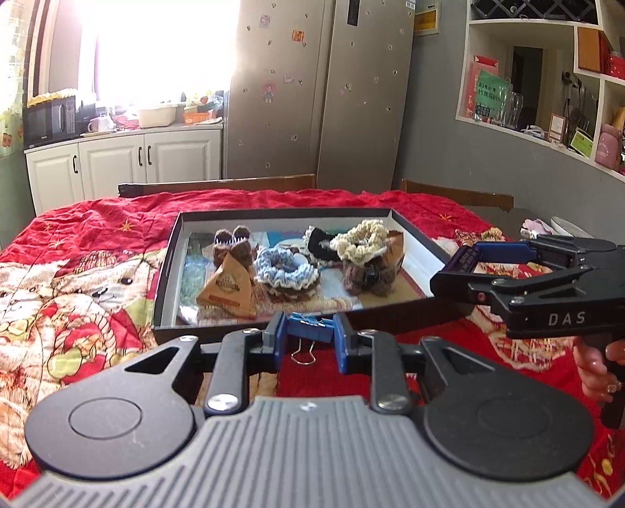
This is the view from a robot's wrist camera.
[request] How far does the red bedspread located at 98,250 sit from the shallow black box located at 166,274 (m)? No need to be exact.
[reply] Looks like 0.16 metres.
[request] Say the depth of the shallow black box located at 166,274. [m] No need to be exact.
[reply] Around 0.26 metres.
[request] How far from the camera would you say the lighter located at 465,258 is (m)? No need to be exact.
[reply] 0.20 metres from the camera.
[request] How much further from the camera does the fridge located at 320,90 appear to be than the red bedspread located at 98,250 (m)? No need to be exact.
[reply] Estimated 0.90 metres.
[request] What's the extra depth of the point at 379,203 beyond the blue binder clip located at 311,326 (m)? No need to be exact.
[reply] By about 0.42 metres.
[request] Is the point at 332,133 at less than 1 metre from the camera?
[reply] no
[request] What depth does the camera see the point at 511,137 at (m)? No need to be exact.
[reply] Somewhere near 0.89 metres.
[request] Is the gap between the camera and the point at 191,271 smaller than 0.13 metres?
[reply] no
